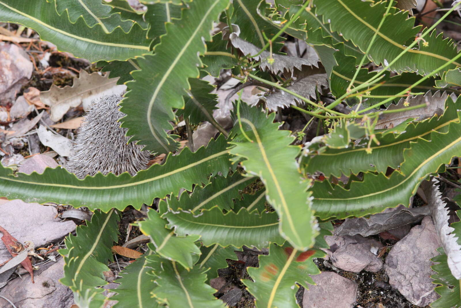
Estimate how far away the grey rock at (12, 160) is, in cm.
155.1
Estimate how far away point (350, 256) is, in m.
1.45
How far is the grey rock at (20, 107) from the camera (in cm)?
159.0
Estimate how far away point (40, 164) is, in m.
1.52
